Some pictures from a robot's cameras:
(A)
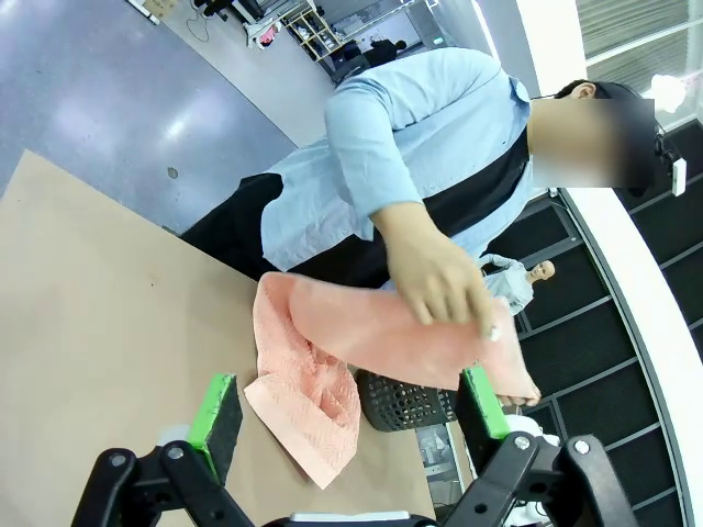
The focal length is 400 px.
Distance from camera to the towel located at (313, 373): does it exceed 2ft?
yes
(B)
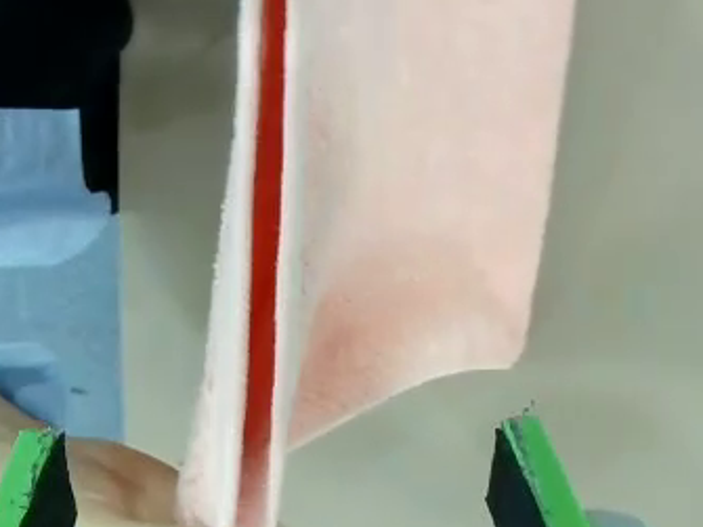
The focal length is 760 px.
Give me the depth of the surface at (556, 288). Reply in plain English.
Estimated at 1.9ft.
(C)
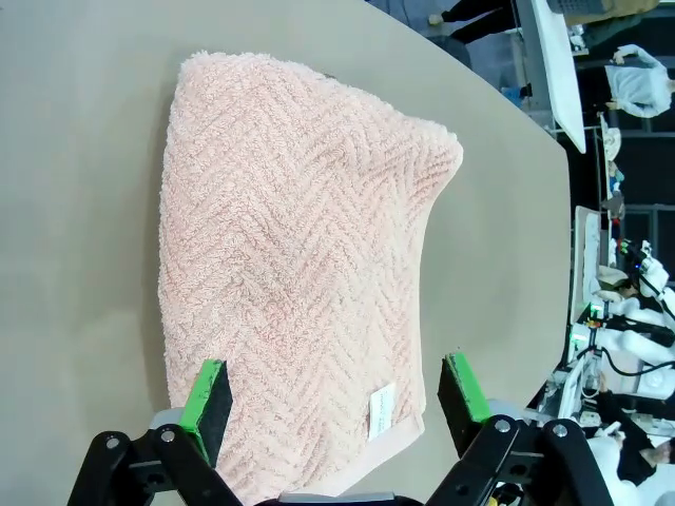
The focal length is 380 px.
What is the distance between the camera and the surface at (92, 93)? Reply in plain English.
Approximately 0.5ft.
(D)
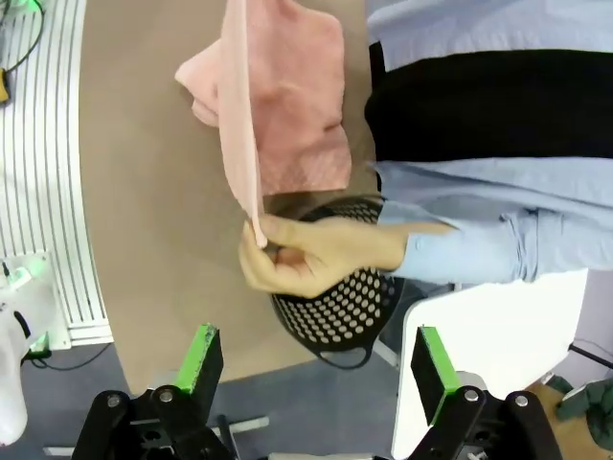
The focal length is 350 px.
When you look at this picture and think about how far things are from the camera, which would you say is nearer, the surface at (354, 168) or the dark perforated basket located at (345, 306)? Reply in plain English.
The dark perforated basket located at (345, 306), it seems.
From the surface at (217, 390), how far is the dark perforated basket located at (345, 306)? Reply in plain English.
Roughly 4.3ft in a straight line.
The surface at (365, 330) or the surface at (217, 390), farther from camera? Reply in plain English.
That's the surface at (217, 390).
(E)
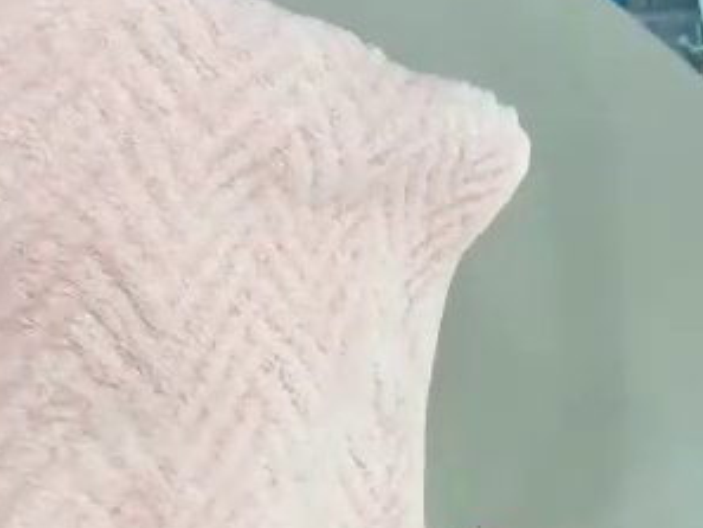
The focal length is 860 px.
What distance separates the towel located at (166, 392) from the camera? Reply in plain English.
It's 0.6ft away.
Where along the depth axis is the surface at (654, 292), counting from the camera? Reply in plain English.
I'd say 2.3ft.
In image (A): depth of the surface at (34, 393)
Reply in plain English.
Close to 1.0ft.
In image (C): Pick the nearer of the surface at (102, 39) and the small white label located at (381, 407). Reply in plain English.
Going with the surface at (102, 39).
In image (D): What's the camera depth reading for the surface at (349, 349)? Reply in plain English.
Maybe 1.8ft.
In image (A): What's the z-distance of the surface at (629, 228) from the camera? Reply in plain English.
Its depth is about 14.2ft.
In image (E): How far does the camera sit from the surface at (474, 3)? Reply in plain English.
Its depth is about 1.4ft.
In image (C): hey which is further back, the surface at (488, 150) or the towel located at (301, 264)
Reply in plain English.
The farther one is the surface at (488, 150).
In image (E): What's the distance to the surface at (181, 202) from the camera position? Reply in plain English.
It's roughly 0.6ft from the lens.
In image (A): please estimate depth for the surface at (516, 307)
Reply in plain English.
The surface at (516, 307) sits about 10.4ft away.
